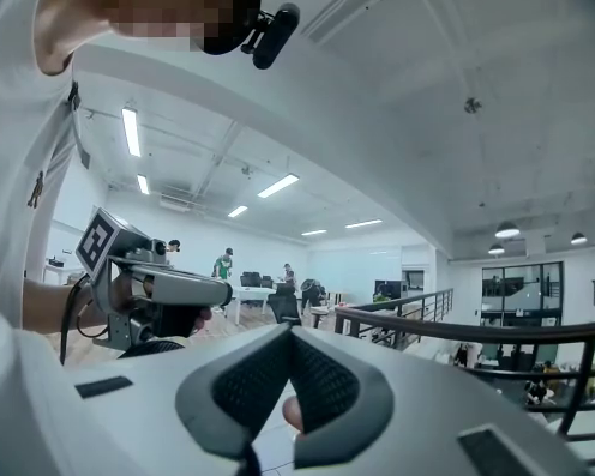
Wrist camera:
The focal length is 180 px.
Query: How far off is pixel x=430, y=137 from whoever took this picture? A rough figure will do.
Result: 88 in
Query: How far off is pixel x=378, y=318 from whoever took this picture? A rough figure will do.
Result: 43 in
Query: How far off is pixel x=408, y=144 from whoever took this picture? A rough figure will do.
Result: 98 in
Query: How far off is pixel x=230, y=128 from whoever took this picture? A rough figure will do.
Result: 97 in
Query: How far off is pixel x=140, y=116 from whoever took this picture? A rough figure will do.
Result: 77 in
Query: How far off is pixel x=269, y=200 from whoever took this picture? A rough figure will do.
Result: 218 in
